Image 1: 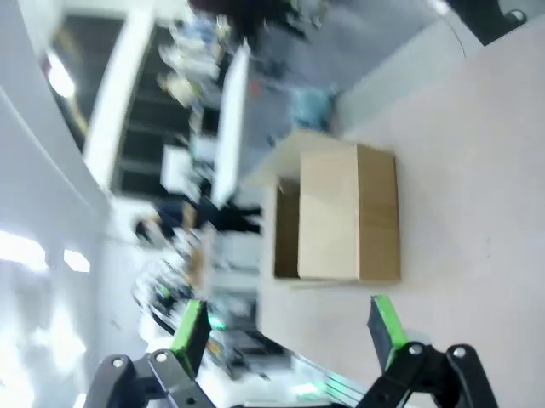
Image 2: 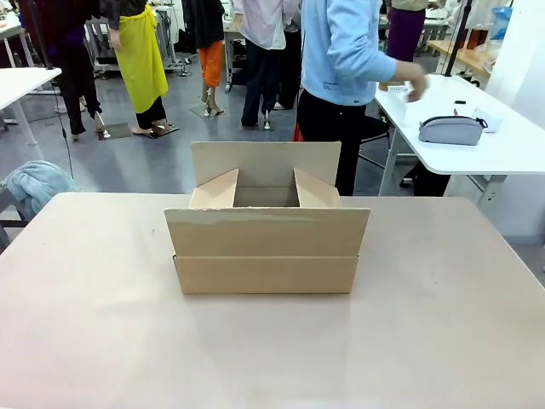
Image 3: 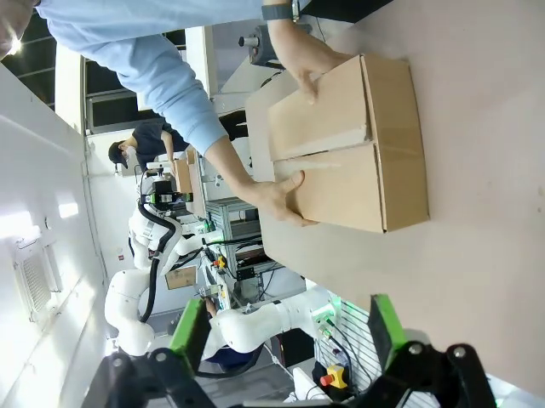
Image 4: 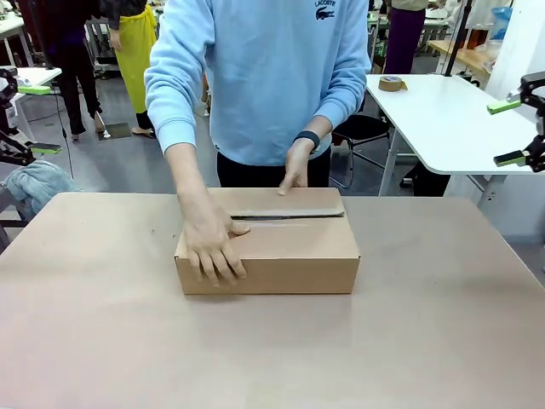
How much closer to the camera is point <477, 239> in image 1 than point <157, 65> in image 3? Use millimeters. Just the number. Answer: 100
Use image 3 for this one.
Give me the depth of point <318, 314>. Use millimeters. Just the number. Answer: 666
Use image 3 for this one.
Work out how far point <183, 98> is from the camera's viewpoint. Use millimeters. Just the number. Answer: 534
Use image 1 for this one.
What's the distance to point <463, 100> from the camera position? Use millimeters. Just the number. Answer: 427
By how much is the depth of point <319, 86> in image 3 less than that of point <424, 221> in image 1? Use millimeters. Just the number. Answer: 85
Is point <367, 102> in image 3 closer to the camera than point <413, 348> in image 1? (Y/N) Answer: N
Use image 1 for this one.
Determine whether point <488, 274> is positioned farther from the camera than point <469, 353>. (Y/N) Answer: Y
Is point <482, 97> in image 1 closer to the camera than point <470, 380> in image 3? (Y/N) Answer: N
